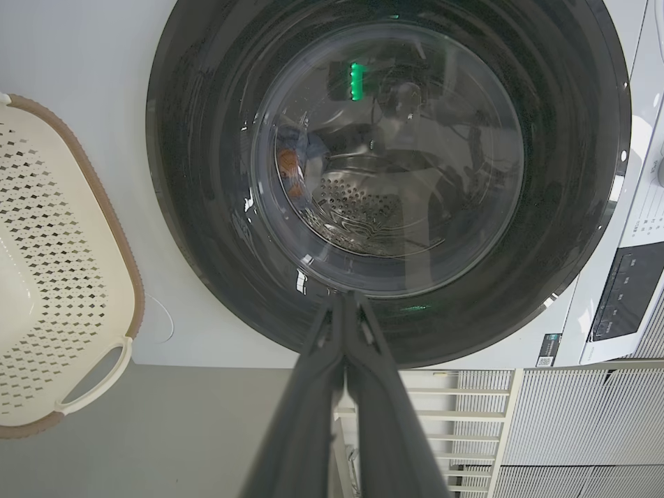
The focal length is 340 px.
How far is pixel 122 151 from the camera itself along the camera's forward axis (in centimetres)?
39.2

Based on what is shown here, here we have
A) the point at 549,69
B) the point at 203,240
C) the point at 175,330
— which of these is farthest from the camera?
the point at 175,330

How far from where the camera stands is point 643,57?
11.13 inches

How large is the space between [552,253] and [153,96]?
41.5cm

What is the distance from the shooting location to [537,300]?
1.150ft

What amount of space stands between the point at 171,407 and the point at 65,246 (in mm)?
413

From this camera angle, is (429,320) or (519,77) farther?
(429,320)

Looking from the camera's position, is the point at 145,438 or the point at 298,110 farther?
the point at 145,438

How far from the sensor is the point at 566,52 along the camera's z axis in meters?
0.260

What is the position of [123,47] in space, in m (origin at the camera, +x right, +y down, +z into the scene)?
(-0.205, -0.199, 0.334)

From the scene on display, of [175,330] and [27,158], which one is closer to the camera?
[27,158]

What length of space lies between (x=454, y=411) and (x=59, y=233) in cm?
158.0

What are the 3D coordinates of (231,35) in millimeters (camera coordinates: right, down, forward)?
(-86, -183, 289)

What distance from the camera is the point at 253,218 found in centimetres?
39.1

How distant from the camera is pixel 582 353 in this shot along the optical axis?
43.3 cm

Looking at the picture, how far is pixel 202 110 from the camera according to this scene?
32.3 centimetres

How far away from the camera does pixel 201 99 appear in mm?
318

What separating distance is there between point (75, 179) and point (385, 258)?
0.365 metres

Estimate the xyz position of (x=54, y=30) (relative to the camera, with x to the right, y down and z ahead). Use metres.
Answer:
(-0.279, -0.220, 0.338)

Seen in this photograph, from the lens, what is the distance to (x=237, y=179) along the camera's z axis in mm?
366

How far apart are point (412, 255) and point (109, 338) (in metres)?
0.378

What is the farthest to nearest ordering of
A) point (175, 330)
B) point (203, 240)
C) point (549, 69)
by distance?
point (175, 330) → point (203, 240) → point (549, 69)

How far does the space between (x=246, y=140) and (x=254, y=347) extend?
1.010 ft
